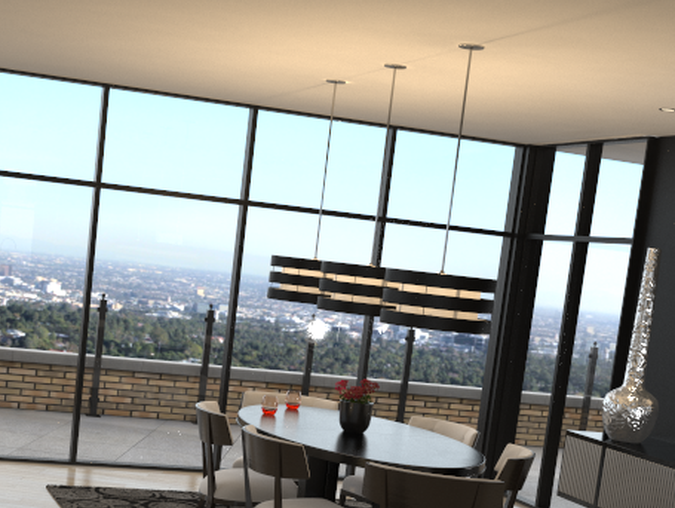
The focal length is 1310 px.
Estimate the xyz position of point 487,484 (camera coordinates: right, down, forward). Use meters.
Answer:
(0.66, 1.02, 5.76)

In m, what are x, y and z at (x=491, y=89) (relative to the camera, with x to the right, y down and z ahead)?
(0.87, -0.91, 7.77)

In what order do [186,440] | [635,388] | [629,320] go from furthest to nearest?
1. [186,440]
2. [629,320]
3. [635,388]

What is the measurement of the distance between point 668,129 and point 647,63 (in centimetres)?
248

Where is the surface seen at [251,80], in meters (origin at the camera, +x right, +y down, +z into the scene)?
(-0.55, -1.07, 8.48)

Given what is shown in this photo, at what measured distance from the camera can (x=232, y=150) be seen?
980 centimetres

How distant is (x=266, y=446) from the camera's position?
6.30m

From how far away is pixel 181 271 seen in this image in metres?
9.70

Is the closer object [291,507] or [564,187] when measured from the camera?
[291,507]

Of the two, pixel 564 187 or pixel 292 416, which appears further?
pixel 564 187

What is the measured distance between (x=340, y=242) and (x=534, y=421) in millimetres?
2021

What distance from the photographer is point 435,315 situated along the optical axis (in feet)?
20.3

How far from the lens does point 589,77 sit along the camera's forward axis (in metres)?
6.98

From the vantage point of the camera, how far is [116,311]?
9536mm

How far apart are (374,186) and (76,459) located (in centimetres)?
306

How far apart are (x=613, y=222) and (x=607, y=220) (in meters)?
0.07

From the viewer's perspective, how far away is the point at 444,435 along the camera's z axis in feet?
24.5

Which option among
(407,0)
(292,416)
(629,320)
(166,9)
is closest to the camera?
(407,0)

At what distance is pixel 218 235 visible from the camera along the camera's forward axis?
32.1ft

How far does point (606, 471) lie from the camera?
8077mm

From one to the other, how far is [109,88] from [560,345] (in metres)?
3.75

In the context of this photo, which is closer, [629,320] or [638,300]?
[638,300]

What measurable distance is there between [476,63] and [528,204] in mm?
3765
